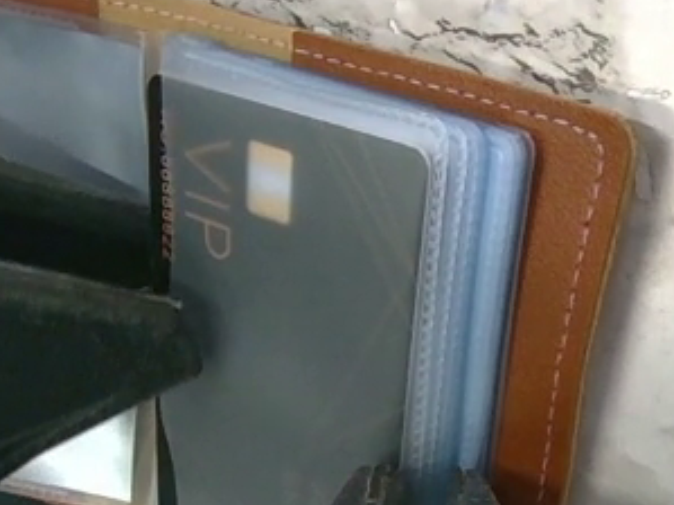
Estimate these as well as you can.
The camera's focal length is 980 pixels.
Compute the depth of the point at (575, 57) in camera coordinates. Estimated at 13.0 centimetres.
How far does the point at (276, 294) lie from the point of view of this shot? Its depth is about 15.5 centimetres.
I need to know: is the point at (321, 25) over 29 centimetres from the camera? no
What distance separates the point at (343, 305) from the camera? I'd say 14.7 centimetres.
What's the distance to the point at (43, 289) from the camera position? Its depth is about 14.9 centimetres.
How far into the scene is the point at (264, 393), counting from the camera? It's 16.3 centimetres away.
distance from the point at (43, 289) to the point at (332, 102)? About 5.0 centimetres.
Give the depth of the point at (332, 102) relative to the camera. Approximately 14.0 centimetres.
